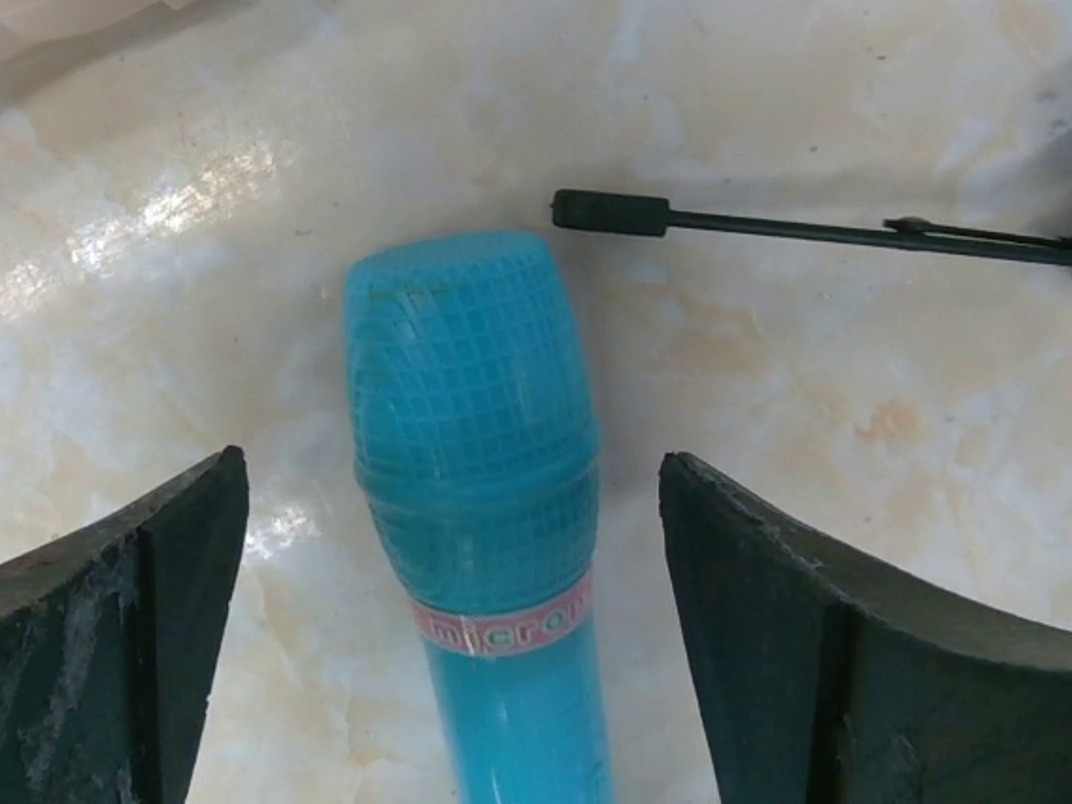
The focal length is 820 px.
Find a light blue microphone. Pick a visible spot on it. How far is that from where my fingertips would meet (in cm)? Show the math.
Where the fingertips would meet: at (452, 469), depth ≈ 14.9 cm
Light blue microphone: at (465, 361), depth ≈ 13.2 cm
Ahead = object depth − fingertip depth = 13.2 − 14.9 = -1.7 cm
Right of the fingertips ≈ 0.3 cm
Down from the fingertips ≈ -2.0 cm
Distance = √(ahead² + right² + down²) = √((-1.7)² + 0.3² + (-2.0)²) = 2.6 cm
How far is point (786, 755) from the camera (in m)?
0.09
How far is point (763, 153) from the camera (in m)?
0.17
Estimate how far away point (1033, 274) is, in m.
0.18
